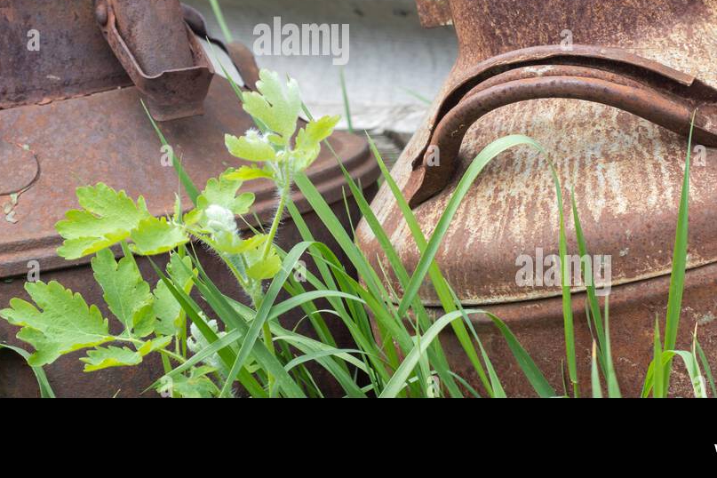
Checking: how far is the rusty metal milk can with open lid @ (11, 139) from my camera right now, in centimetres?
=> 105.4 centimetres.
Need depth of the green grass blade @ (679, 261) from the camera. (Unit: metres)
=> 0.790 metres.
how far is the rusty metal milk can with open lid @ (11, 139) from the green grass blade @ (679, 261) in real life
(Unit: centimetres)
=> 45.0 centimetres.
